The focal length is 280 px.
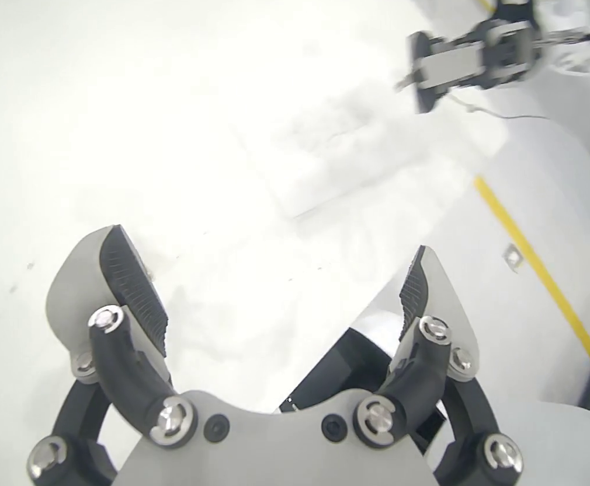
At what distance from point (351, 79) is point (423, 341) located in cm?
43.3

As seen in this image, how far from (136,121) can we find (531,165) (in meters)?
2.232

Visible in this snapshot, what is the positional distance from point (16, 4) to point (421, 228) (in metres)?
0.572

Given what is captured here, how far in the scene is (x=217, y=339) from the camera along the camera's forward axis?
280 mm

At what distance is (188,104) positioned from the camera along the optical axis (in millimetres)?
312

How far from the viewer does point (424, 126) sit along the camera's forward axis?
0.455m

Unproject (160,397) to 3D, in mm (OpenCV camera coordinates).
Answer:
(-31, 36, 63)

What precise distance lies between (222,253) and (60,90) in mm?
239

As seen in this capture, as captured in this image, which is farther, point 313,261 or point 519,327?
point 519,327

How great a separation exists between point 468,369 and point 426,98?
0.207 m

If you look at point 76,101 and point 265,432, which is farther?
point 76,101

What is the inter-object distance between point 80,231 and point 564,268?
2.297 meters

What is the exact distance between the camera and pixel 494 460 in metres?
0.064

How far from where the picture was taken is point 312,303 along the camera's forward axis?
32.6cm

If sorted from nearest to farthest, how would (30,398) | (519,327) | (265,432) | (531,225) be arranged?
(265,432)
(30,398)
(519,327)
(531,225)

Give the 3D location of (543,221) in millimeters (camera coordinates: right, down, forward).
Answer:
(1493, -125, 1658)

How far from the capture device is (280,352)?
30.2 centimetres

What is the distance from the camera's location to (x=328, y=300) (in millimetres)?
335

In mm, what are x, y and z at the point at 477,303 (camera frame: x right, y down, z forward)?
(865, 288, 1337)

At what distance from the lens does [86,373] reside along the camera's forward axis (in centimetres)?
7.2

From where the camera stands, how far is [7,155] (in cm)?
23.4

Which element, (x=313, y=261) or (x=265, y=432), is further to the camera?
(x=313, y=261)

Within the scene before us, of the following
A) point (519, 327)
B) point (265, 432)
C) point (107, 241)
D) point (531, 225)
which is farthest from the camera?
point (531, 225)
